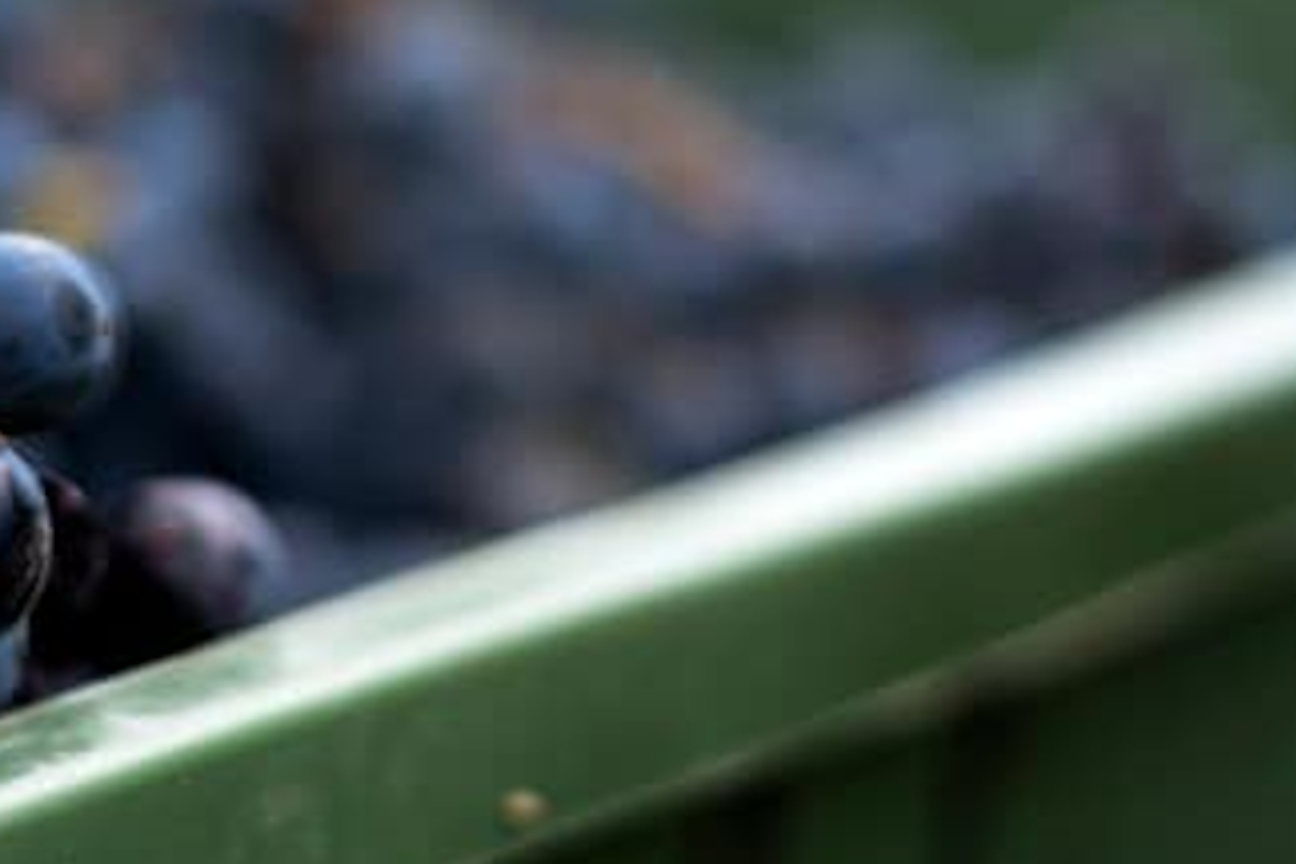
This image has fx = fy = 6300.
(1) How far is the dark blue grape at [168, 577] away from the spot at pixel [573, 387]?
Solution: Measured point to point, the dark blue grape at [168, 577] and the spot at pixel [573, 387] are 0.171 metres apart.
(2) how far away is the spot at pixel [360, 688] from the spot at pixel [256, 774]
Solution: The 3D distance between the spot at pixel [256, 774] and the spot at pixel [360, 688] comes to 0.011 metres.
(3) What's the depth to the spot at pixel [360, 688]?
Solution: The spot at pixel [360, 688] lies at roughly 0.416 metres from the camera.
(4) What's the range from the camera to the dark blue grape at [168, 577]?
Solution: From the lens, the dark blue grape at [168, 577] is about 0.441 metres away.
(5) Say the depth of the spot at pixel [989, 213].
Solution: The estimated depth of the spot at pixel [989, 213] from the camera is 0.644 metres.
